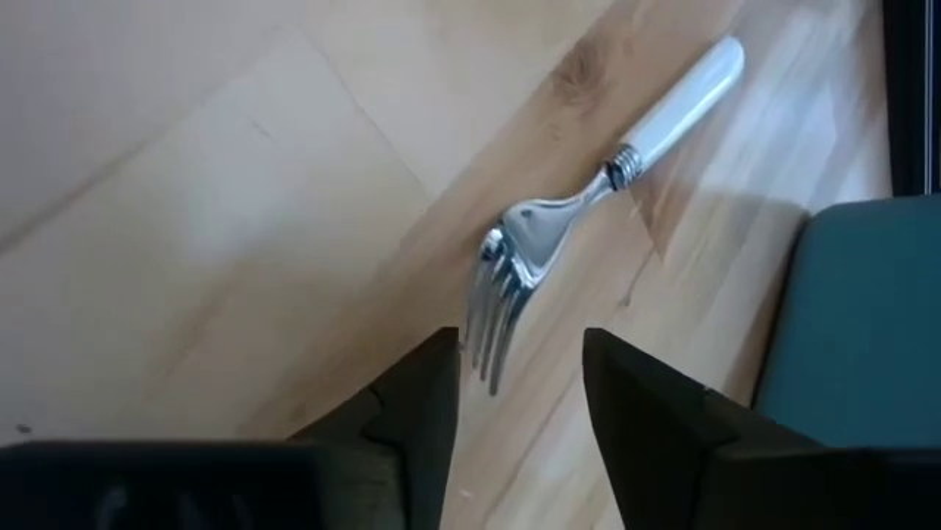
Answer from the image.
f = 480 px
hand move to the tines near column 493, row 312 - Left by 0.6cm, up by 0.1cm and forward by 1.4cm
